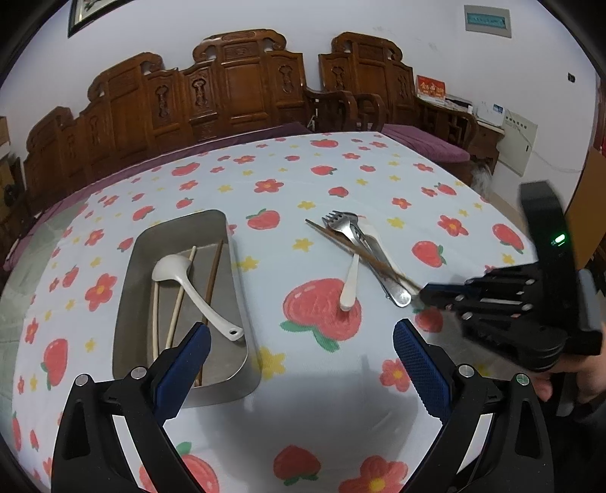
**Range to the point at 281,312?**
around 229 millimetres

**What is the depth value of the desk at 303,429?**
around 149 millimetres

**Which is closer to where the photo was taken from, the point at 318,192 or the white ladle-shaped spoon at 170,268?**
the white ladle-shaped spoon at 170,268

